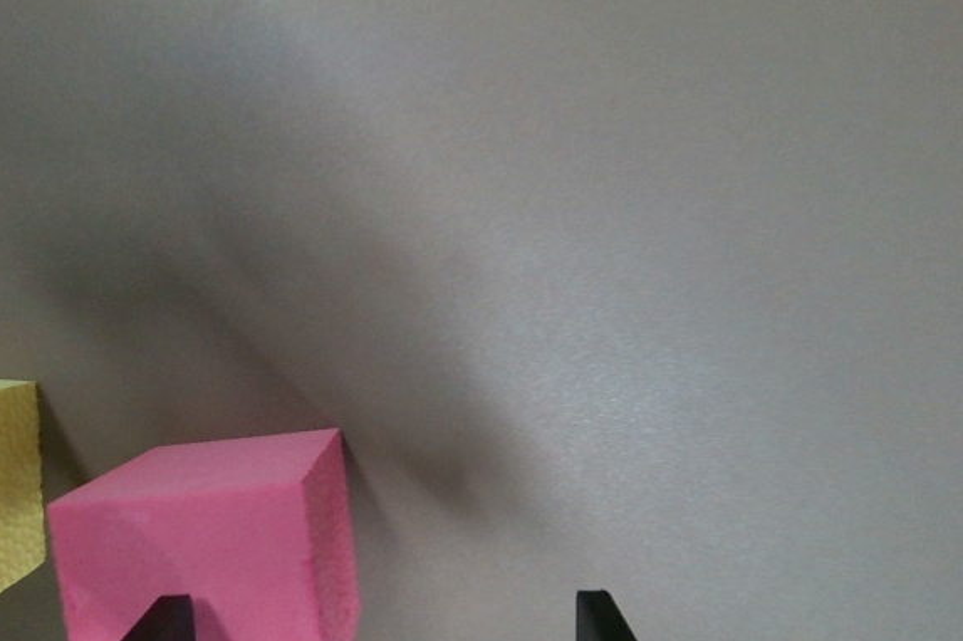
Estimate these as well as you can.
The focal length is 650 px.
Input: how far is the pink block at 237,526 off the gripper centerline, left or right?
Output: left 33 mm
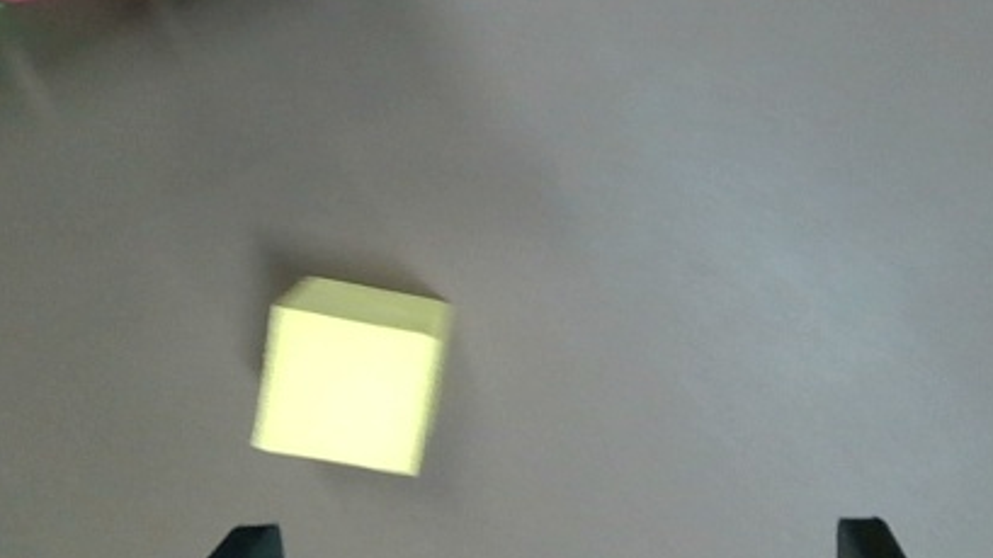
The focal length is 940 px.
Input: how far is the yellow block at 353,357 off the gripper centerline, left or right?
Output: left 95 mm
